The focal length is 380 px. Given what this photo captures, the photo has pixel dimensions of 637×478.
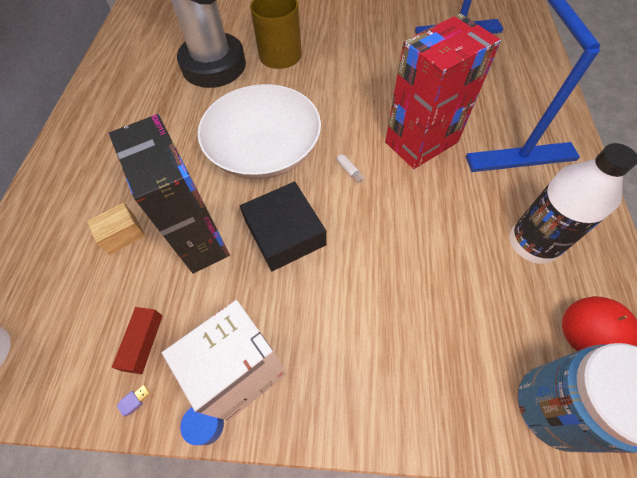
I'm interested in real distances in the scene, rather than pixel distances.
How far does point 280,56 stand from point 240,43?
0.253ft

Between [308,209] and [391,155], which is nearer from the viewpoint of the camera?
[308,209]

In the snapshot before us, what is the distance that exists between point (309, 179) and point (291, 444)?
344mm

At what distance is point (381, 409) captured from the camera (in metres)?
0.404

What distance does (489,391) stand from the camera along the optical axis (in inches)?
16.14

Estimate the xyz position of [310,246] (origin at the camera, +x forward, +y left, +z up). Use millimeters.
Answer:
(481, 11, -10)

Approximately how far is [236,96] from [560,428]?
0.577 m

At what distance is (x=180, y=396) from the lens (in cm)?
41.6

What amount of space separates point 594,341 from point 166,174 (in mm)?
456

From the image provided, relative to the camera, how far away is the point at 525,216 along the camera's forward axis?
46.4 centimetres

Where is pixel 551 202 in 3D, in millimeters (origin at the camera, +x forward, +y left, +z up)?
(408, -252, 39)

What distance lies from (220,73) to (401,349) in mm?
525

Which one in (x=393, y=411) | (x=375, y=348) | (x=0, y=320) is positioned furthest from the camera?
(x=0, y=320)

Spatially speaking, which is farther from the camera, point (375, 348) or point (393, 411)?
point (375, 348)

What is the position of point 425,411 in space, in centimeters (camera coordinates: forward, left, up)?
(40.2, -11.4, -18.4)

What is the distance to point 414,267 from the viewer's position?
0.484m

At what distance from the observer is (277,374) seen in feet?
1.296

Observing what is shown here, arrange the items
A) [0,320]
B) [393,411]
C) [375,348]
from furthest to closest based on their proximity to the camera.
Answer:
1. [0,320]
2. [375,348]
3. [393,411]

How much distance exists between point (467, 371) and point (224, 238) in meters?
0.342

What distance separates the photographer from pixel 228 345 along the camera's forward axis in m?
0.324

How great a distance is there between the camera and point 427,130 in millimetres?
494

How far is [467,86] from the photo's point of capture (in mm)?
471

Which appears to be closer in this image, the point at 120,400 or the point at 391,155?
the point at 120,400
